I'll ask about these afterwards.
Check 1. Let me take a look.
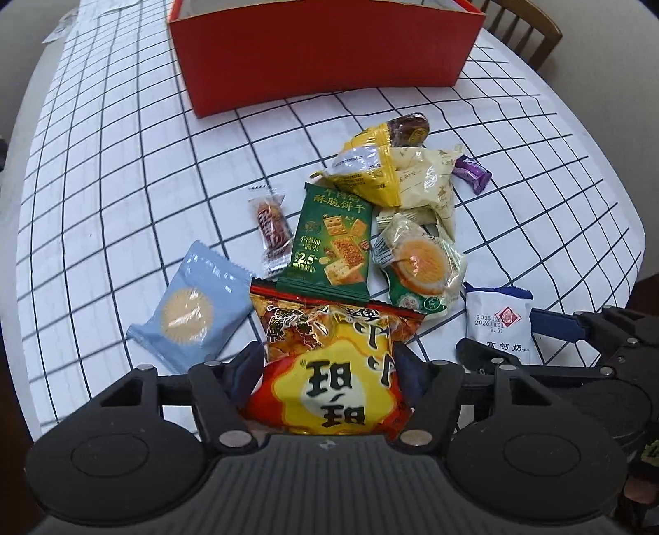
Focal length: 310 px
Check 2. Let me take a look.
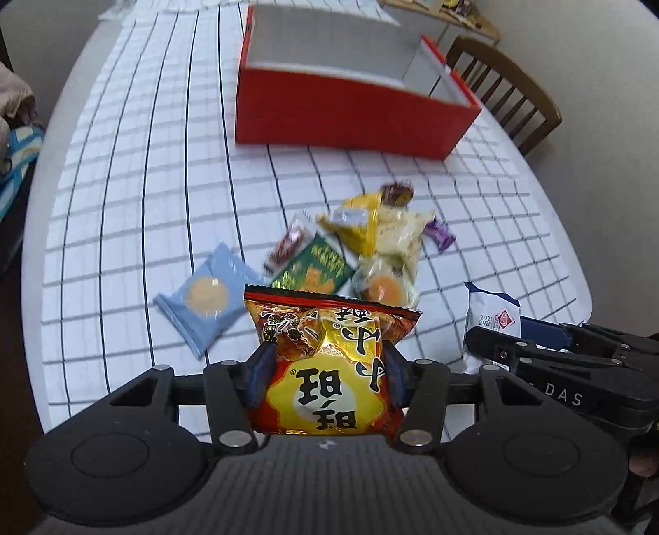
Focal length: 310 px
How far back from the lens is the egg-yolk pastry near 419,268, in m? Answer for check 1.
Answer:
approximately 0.181 m
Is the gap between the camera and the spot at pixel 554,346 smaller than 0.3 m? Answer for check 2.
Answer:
yes
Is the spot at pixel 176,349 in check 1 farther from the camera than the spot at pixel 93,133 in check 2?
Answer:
no
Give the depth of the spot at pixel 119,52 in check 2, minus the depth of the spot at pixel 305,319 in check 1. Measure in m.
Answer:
0.219 m
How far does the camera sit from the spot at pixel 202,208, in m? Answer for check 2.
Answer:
approximately 0.287 m
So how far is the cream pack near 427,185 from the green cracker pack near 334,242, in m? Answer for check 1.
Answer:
approximately 0.077 m
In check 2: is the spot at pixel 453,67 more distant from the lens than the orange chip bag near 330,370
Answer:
yes
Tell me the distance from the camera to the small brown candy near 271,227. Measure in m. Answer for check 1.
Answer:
approximately 0.210 m
